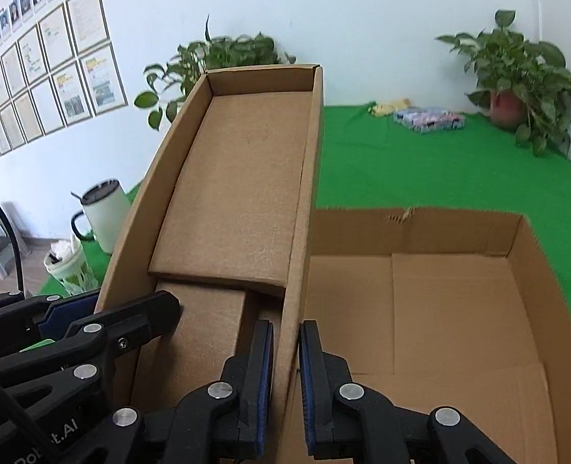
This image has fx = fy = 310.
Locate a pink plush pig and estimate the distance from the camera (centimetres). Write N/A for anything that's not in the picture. N/A
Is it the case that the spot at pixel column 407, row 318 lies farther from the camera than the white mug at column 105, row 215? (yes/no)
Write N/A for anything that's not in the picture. No.
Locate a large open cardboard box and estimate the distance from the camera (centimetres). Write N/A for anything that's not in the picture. column 541, row 261, 26.4 centimetres
